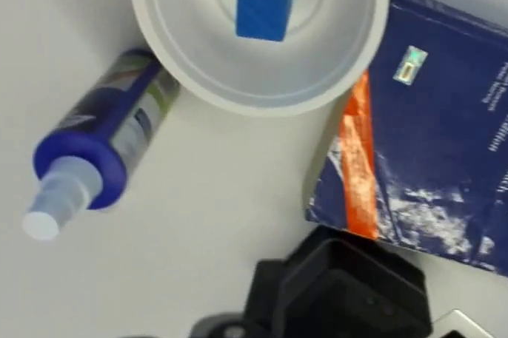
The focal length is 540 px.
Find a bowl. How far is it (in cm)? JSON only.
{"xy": [329, 32], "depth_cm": 38.8}
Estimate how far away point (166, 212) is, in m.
0.500
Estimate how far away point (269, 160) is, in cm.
46.6
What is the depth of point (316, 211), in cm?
43.9
